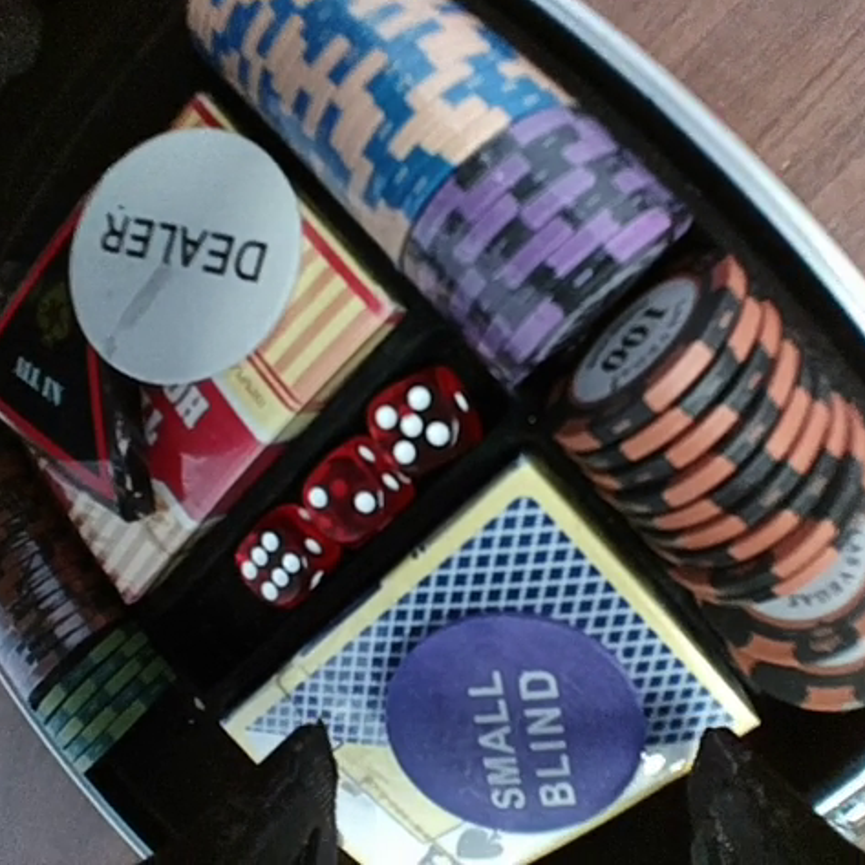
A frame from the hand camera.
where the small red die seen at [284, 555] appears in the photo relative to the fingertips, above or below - above
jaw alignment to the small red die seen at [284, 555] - left: 44 millimeters / up: 21 millimeters
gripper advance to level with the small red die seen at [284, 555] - 30 millimeters
